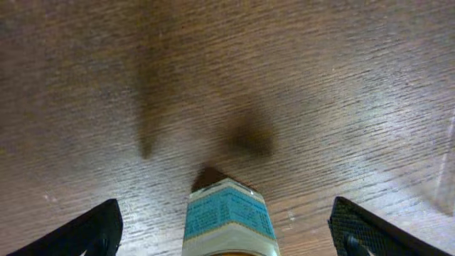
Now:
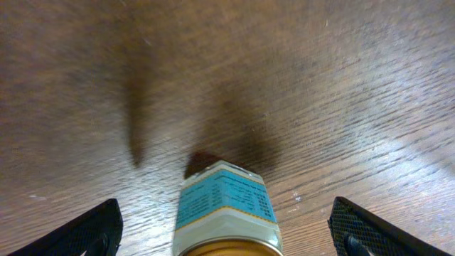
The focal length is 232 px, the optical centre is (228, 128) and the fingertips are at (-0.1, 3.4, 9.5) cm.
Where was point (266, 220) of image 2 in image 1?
[267, 236]
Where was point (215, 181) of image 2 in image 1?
[223, 197]
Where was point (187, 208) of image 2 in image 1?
[195, 220]
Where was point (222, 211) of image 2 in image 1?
[230, 226]
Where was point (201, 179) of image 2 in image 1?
[208, 194]
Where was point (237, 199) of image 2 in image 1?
[243, 216]
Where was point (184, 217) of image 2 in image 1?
[193, 228]
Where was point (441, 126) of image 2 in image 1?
[423, 164]
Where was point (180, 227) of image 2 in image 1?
[189, 238]
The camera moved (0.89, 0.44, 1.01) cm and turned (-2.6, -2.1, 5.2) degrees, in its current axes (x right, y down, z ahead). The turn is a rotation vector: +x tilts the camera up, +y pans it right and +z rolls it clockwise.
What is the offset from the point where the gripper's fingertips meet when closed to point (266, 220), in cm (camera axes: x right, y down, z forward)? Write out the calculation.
In image 1: (267, 236)
Lens distortion: small
Corrected for the turn = (267, 236) rotated by (2.6, 2.1, -5.2) degrees = (284, 220)
Disparity in x = 284 − 266 = 18 px
Pixels from centre = 284 − 228 = 56 px
Depth = (focal length × move right − pixels from centre × move ahead) ÷ disparity = (232 × 0.89 − 56 × 1.01) ÷ 18 = (206.48 − 56.56) ÷ 18 = 149.92 ÷ 18 = 8.3 cm
Right of the camera = (x − centre x) × depth ÷ focal length = (266 − 228) × 8.3 ÷ 232 = 1.4 cm
Down from the camera = (y − centre y) × depth ÷ focal length = (220 − 128) × 8.3 ÷ 232 = 3.3 cm
From the fingertips = (right, down, depth) − fingertips = (1.4, 3.3, 8.3) − (-0.1, 3.4, 9.5) = (1.5, -0.1, -1.2) cm
Would closing now pinch that exact spot? yes
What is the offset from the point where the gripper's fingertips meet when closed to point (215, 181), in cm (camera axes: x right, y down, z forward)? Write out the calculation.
In image 1: (223, 197)
Lens distortion: small
Corrected for the turn = (223, 197) rotated by (2.6, 2.1, -5.2) degrees = (237, 186)
Disparity in x = 237 − 215 = 22 px
Pixels from centre = 237 − 228 = 9 px
Depth = (focal length × move right − pixels from centre × move ahead) ÷ disparity = (232 × 0.89 − 9 × 1.01) ÷ 22 = (206.48 − 9.09) ÷ 22 = 197.39 ÷ 22 = 9.0 cm
Right of the camera = (x − centre x) × depth ÷ focal length = (215 − 228) × 9.0 ÷ 232 = -0.5 cm
Down from the camera = (y − centre y) × depth ÷ focal length = (181 − 128) × 9.0 ÷ 232 = 2.1 cm
From the fingertips = (right, down, depth) − fingertips = (-0.5, 2.1, 9.0) − (-0.1, 3.4, 9.5) = (-0.4, -1.3, -0.5) cm
Would closing now pinch that exact spot? maybe
